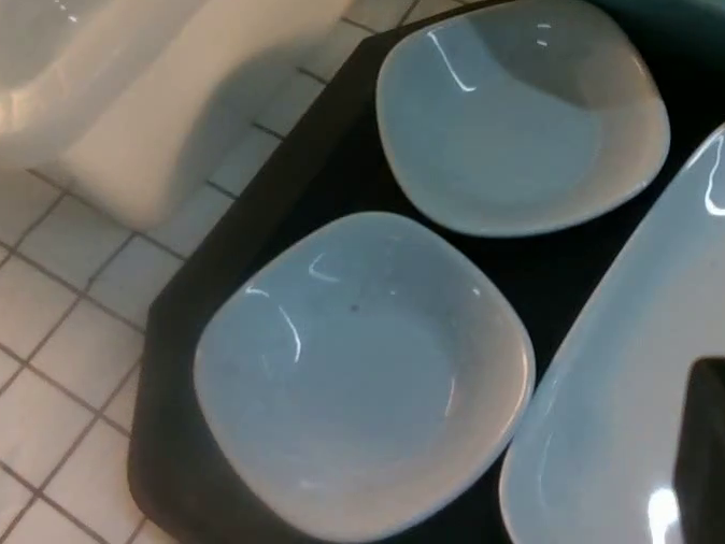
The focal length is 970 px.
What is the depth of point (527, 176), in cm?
46.2
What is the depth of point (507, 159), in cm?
46.8
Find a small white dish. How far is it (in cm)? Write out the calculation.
Position in the image: (365, 357)
Endpoints: (245, 483), (483, 274)
Apparent size = √((483 - 245)² + (483 - 274)²) = 317 px
Actual size ≈ 12.7 cm
Depth = focal length · actual size / apparent size = 970 · 12.7 / 317 = 38.9 cm
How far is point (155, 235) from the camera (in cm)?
47.8
